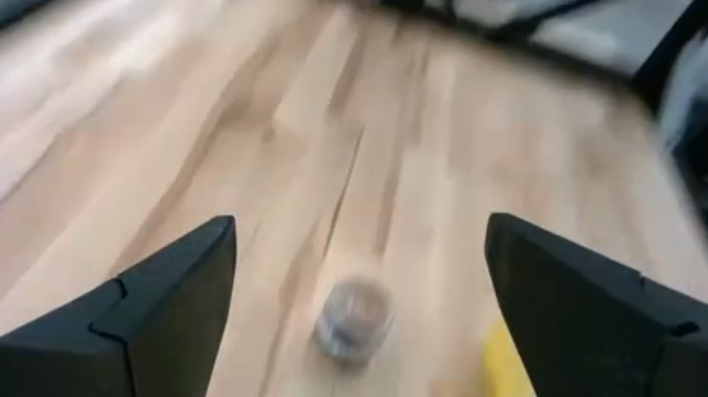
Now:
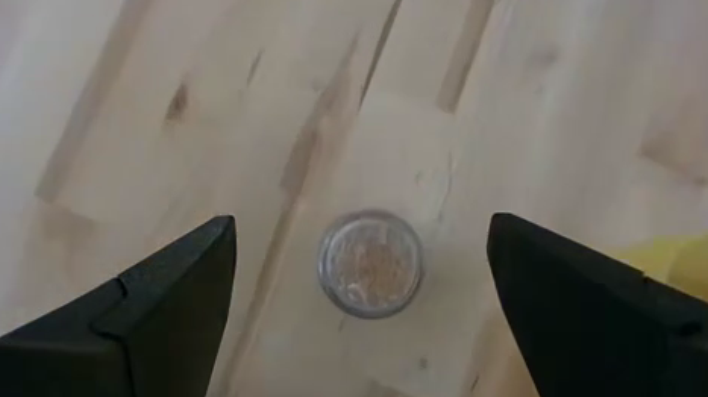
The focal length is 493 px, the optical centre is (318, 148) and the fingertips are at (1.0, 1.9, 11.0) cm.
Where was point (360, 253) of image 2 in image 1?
[360, 300]
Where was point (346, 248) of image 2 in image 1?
[349, 299]
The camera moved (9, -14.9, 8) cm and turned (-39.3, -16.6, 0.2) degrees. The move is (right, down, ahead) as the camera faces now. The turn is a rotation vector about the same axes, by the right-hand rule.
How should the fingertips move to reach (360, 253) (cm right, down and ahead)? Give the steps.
Same point in image 1: (360, 300)
Lens distortion: small
Without the rotation = (360, 300) rotated by (39.3, 16.6, -0.2) degrees = (522, -58)
Disparity in y = -58 - 253 = -311 px
Pixels from centre = -58 - 148 = -206 px
Depth = (focal length * move down - pixels from centre * move ahead) / disparity = (493 * (-14.9) - (-206) * 8) / (-311) = (-7345.7 - (-1648)) / (-311) = -5697.7 / (-311) = 18.3 cm
Right of the camera = (x - centre x) * depth / focal length = (360 - 318) * 18.3 / 493 = 1.6 cm
Down from the camera = (y - centre y) * depth / focal length = (253 - 148) * 18.3 / 493 = 3.9 cm
From the fingertips = (right, down, depth) - fingertips = (1.6, 3.9, 18.3) - (1.0, 1.9, 11.0) = (0.6, 2.0, 7.3) cm
Between the fingers? no
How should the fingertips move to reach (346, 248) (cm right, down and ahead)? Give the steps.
Same point in image 1: (349, 299)
Lens distortion: small
Without the rotation = (349, 299) rotated by (39.3, 16.6, -0.2) degrees = (509, -59)
Disparity in y = -59 - 248 = -307 px
Pixels from centre = -59 - 148 = -207 px
Depth = (focal length * move down - pixels from centre * move ahead) / disparity = (493 * (-14.9) - (-207) * 8) / (-307) = (-7345.7 - (-1656)) / (-307) = -5689.7 / (-307) = 18.5 cm
Right of the camera = (x - centre x) * depth / focal length = (346 - 318) * 18.5 / 493 = 1.1 cm
Down from the camera = (y - centre y) * depth / focal length = (248 - 148) * 18.5 / 493 = 3.8 cm
From the fingertips = (right, down, depth) - fingertips = (1.1, 3.8, 18.5) - (1.0, 1.9, 11.0) = (0.1, 1.9, 7.5) cm
Between the fingers? no
